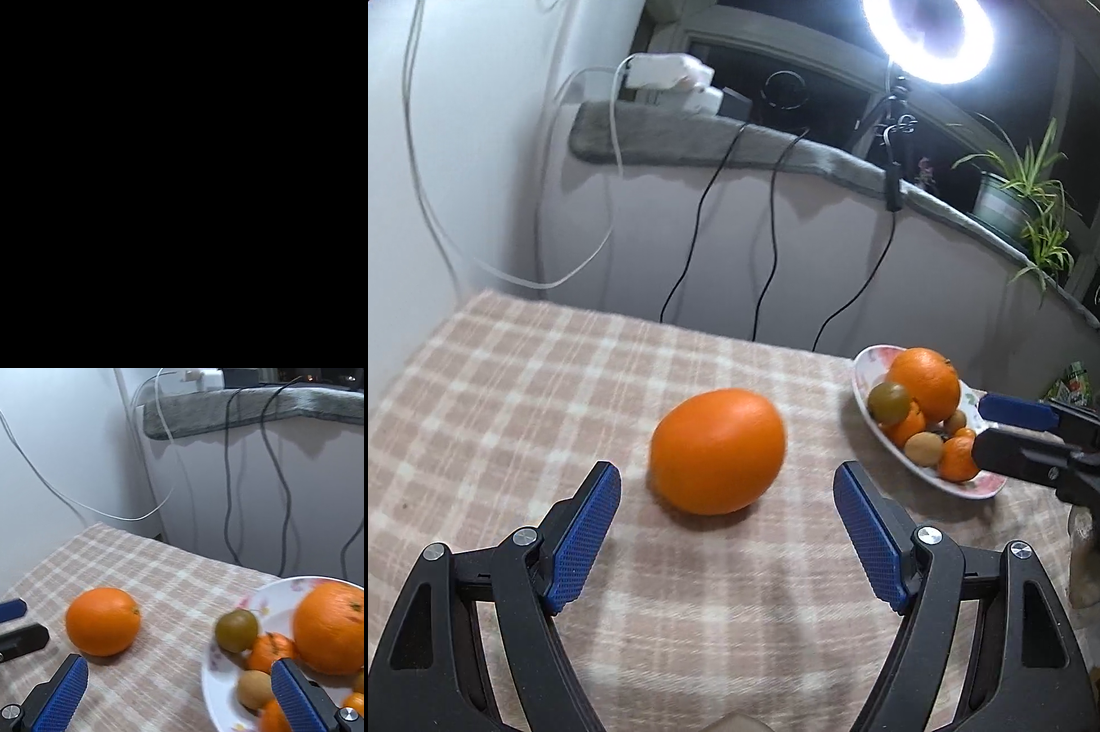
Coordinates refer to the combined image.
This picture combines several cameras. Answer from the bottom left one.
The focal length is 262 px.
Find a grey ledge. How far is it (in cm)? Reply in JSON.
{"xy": [257, 407], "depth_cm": 29.8}
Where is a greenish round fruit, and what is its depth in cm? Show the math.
Pixel: (236, 630)
Edge pixels: (215, 641), (258, 622)
Span in pixels = sqrt((258 - 215)^2 + (641 - 622)^2) = 47 px
Actual span ≈ 3.3 cm
Depth = focal length * actual span / span in pixels = 262 * 3.3 / 47 = 18.4 cm
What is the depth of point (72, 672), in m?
0.10
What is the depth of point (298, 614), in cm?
17.8
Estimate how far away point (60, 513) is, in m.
0.43
